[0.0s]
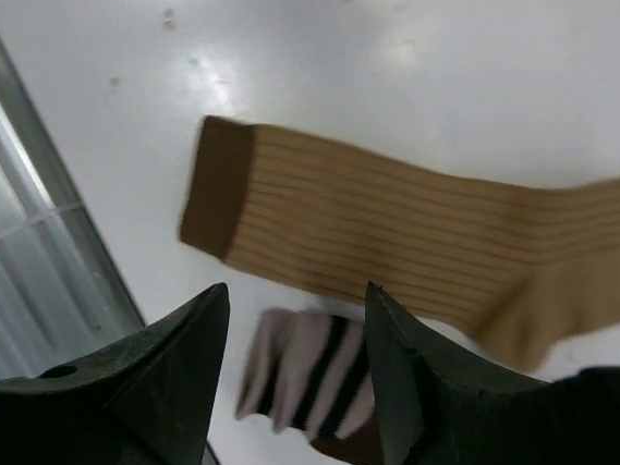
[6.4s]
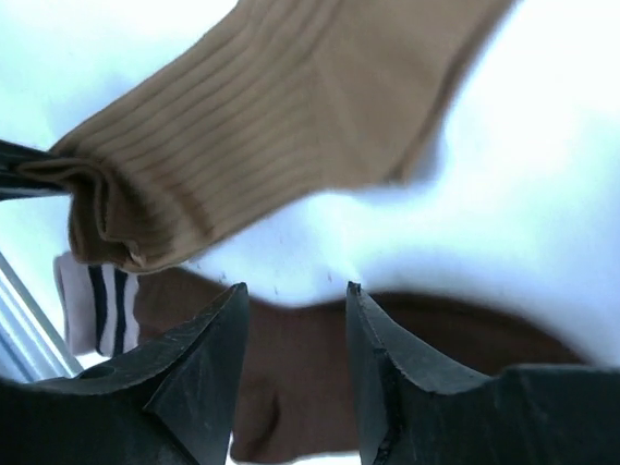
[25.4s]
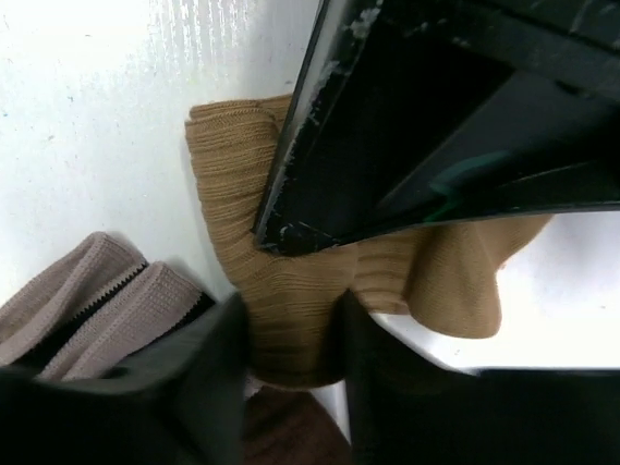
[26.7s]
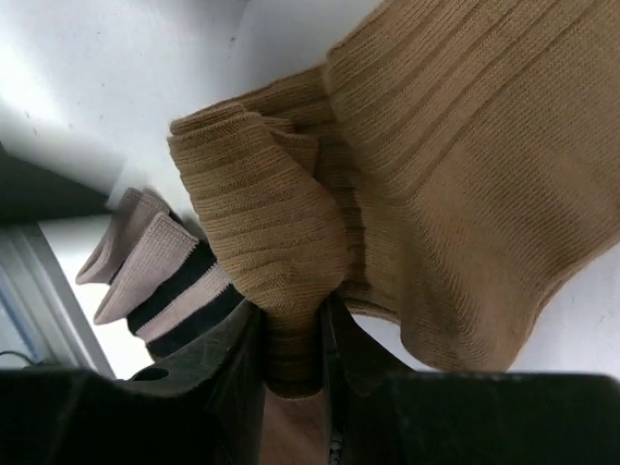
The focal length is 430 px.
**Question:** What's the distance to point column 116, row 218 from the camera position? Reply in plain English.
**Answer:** Point column 116, row 218 is at a depth of 6.8 inches.

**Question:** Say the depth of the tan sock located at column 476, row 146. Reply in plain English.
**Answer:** From the viewpoint of this photo, the tan sock located at column 476, row 146 is 4.0 inches away.

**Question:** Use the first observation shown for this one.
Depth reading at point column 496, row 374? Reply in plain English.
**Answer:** Measured from the camera, point column 496, row 374 is 2.9 inches away.

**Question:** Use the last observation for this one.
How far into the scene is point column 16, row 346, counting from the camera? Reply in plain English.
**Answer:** Measured from the camera, point column 16, row 346 is 12.2 inches away.

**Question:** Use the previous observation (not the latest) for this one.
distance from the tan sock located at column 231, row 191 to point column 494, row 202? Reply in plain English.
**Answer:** Measured in 3D, the distance from the tan sock located at column 231, row 191 to point column 494, row 202 is 2.7 inches.

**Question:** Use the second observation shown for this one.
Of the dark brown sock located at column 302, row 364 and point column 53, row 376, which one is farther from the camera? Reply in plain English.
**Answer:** Of point column 53, row 376 and the dark brown sock located at column 302, row 364, the one sitting further away is point column 53, row 376.

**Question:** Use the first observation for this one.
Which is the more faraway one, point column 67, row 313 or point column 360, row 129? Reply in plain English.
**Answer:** When point column 67, row 313 and point column 360, row 129 are compared by camera distance, the farther is point column 67, row 313.

